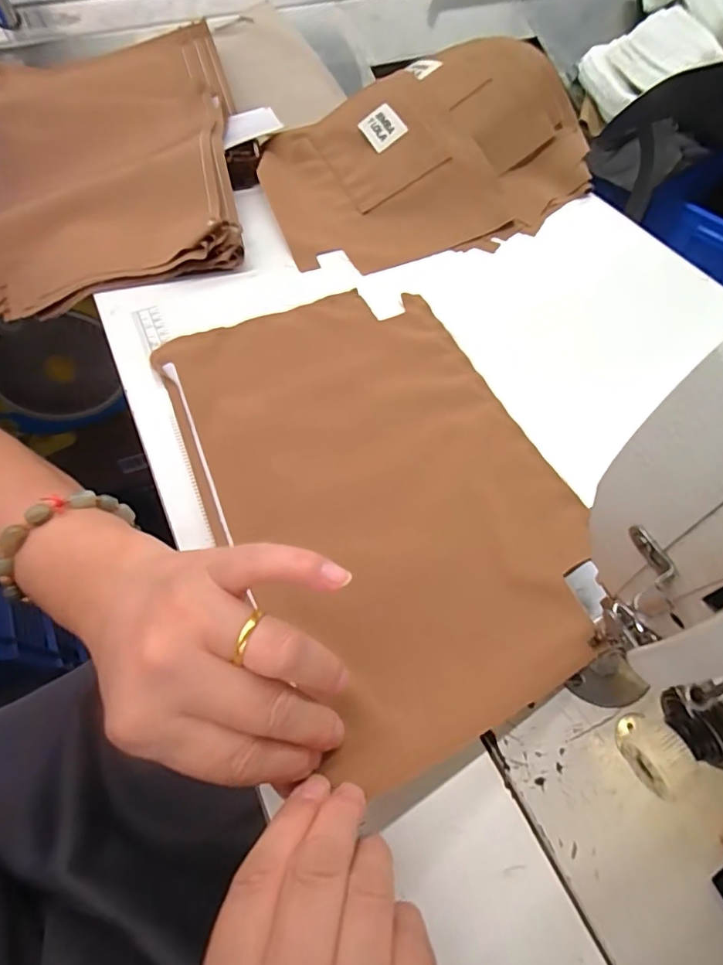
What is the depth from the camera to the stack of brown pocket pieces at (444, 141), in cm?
53.7
